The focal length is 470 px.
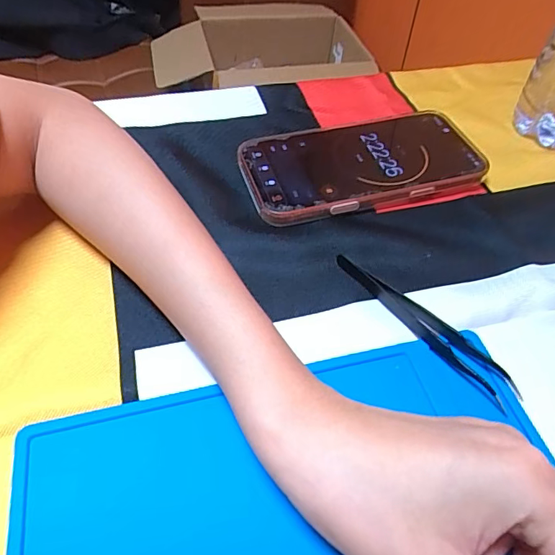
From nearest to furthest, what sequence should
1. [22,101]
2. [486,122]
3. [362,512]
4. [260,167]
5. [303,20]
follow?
[362,512] → [22,101] → [260,167] → [486,122] → [303,20]

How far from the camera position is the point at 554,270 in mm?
285

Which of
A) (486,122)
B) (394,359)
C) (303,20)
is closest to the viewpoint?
(394,359)

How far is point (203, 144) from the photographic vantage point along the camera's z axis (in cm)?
35.4

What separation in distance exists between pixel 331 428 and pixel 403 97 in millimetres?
330

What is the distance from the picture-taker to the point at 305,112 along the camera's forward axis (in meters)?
0.39

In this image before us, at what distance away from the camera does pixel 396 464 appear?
0.16 metres

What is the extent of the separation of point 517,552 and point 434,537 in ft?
0.17

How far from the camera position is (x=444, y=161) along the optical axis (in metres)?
0.33

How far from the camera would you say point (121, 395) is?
0.738ft

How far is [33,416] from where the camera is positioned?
21.4 cm

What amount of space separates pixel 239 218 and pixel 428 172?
0.13 m

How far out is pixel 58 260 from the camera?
276 millimetres

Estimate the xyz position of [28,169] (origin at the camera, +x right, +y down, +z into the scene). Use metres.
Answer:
(-0.140, -0.061, 0.265)

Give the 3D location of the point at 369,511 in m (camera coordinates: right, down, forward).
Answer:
(0.030, 0.076, 0.154)

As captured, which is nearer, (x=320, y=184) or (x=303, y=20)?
(x=320, y=184)

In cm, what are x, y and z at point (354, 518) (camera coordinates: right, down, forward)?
(2.5, 7.9, 15.4)

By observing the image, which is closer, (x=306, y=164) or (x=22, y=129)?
(x=22, y=129)

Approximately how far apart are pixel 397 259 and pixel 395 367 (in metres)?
0.07

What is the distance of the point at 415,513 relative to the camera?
0.15 metres

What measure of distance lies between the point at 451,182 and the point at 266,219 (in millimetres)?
129

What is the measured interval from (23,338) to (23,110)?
0.13 metres
